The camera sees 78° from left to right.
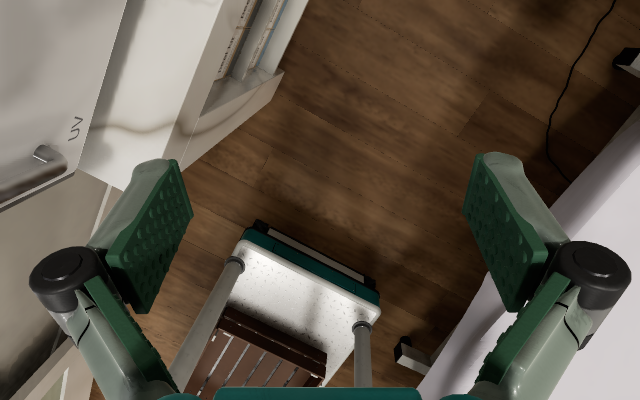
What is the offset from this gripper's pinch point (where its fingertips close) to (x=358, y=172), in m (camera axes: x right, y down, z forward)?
(0.142, -0.097, 1.339)

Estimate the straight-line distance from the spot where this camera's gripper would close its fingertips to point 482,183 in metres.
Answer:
0.050

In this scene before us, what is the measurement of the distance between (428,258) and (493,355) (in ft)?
5.202

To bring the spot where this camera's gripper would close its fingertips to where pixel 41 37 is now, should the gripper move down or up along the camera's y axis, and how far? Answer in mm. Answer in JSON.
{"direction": "up", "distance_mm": 125}

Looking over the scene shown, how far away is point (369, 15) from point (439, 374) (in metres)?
1.135

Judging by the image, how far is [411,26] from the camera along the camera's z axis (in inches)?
50.04

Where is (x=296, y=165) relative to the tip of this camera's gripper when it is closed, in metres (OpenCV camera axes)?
(-0.090, -0.124, 1.349)

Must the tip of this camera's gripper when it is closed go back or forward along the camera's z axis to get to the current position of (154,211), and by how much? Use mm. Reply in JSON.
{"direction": "back", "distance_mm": 23}

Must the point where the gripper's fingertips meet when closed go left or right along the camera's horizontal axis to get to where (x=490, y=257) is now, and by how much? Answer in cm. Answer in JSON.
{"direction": "right", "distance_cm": 4.8}

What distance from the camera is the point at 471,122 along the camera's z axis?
1372 mm

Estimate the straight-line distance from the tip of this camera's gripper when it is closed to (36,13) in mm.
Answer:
305

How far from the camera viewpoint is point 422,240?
1.563 metres

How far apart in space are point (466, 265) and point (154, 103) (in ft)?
4.609

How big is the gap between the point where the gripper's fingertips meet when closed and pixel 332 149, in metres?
1.326

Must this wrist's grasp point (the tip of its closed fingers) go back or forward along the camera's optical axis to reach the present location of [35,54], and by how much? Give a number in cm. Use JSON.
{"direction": "forward", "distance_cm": 18.5}

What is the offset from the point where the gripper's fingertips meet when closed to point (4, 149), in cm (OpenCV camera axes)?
(-27.6, -3.8, 20.8)

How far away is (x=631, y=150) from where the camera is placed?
797 mm

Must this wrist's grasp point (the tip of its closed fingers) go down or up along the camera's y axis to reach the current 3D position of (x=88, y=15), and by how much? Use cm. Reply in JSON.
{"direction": "up", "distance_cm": 16.2}

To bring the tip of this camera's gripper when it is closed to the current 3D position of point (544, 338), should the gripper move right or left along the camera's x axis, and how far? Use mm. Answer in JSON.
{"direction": "right", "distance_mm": 41}

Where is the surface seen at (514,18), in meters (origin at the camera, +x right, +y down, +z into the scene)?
(0.610, -0.569, 1.239)
